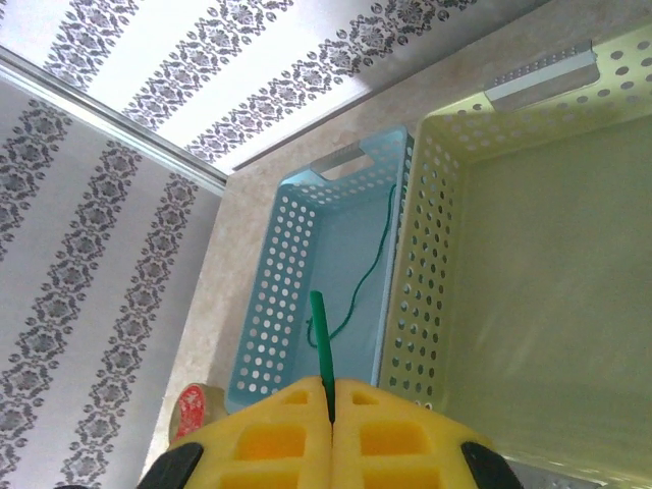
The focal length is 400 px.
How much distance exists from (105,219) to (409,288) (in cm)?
65.0

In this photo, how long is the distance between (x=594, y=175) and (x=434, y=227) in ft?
0.44

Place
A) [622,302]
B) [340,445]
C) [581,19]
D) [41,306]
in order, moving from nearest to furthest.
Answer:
[340,445] < [622,302] < [581,19] < [41,306]

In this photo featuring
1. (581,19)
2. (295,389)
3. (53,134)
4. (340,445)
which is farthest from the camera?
(53,134)

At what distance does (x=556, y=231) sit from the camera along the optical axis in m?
0.33

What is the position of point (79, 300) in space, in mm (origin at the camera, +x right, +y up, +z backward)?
(-437, -91, -705)

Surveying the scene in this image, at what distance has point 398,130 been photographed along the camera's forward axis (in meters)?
0.40

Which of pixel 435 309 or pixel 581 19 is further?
pixel 581 19

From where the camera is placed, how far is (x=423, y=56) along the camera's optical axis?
0.54m

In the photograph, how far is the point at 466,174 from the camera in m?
0.41

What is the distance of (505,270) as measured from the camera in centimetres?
34.8

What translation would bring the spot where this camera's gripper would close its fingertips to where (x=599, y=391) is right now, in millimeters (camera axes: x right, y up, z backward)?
(185, -62, -175)

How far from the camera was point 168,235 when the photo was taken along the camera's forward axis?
2.753 feet

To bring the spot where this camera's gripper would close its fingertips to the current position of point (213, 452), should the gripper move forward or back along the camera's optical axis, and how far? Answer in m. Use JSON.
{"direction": "back", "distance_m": 0.032}

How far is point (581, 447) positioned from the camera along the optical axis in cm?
26.5

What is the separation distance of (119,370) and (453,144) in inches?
27.18

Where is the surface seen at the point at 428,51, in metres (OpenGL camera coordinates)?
(0.137, 0.265, -0.534)

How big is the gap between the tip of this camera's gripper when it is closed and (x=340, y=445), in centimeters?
3.0

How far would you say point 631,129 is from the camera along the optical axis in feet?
1.04

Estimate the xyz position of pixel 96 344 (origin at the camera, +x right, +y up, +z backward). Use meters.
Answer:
(-0.412, -0.172, -0.711)

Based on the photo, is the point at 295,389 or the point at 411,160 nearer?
the point at 295,389

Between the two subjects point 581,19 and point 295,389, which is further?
point 581,19

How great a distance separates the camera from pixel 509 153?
0.39m

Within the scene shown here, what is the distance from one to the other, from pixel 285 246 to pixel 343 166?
12.5 cm

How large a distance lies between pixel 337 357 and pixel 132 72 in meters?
0.58

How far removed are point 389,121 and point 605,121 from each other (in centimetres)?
27.3

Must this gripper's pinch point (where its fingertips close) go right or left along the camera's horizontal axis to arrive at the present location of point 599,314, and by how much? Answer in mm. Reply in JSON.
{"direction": "right", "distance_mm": 196}
